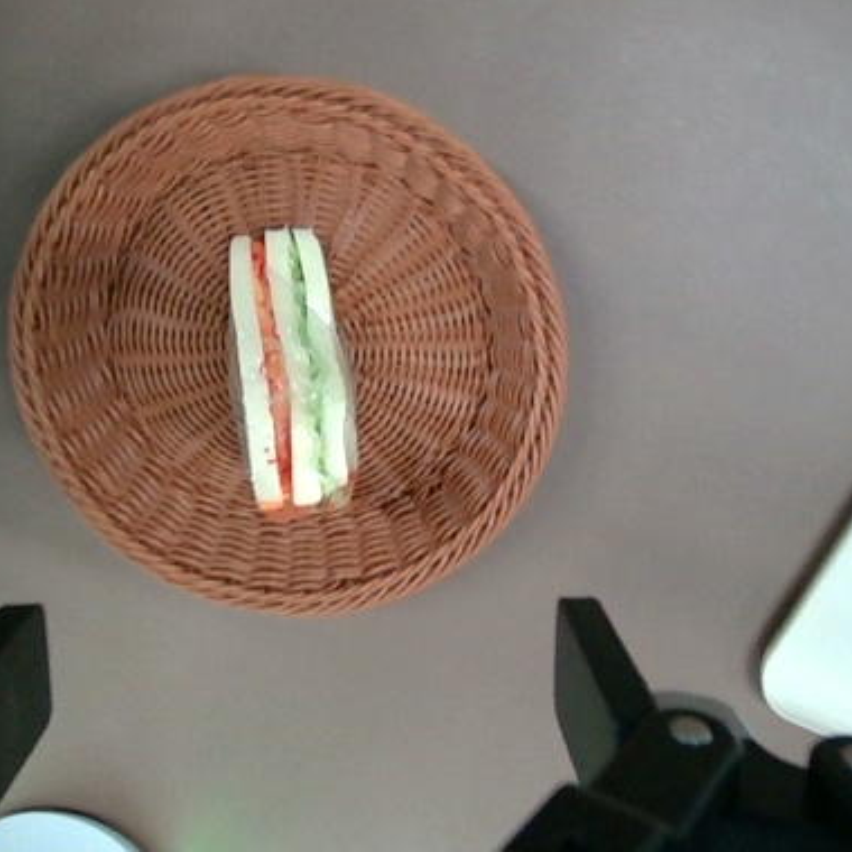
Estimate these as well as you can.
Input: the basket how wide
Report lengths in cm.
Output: roughly 28.7 centimeters
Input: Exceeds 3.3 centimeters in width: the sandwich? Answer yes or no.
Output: yes
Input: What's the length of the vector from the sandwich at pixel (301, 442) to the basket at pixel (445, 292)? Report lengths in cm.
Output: roughly 12.4 centimeters
